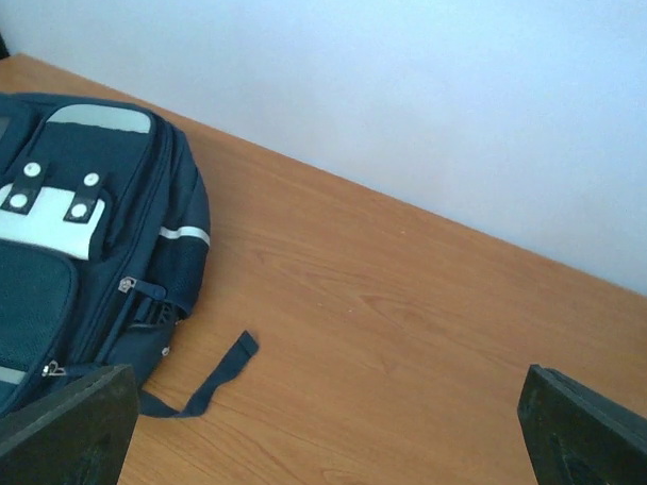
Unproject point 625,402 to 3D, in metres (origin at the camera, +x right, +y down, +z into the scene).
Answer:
(0.334, 0.177, 0.456)

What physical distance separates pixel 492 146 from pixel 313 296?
29.1 centimetres

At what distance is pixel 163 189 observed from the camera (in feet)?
1.413

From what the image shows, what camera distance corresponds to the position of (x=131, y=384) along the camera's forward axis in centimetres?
9.4

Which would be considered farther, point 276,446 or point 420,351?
point 420,351

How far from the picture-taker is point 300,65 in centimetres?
55.1

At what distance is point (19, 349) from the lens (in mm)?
315

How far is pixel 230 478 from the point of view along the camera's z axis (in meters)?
0.352

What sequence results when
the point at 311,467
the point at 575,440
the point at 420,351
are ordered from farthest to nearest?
the point at 420,351 → the point at 311,467 → the point at 575,440

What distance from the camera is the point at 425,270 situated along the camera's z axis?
541 mm

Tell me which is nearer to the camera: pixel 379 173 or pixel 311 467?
pixel 311 467

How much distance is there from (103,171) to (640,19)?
21.02 inches

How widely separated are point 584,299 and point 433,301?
217 mm

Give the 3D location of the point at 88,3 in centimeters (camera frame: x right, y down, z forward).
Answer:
(-35.4, -36.1, 62.3)

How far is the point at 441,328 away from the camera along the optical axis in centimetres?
48.5

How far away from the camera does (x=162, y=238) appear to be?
426 millimetres

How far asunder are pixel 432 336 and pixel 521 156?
9.81 inches
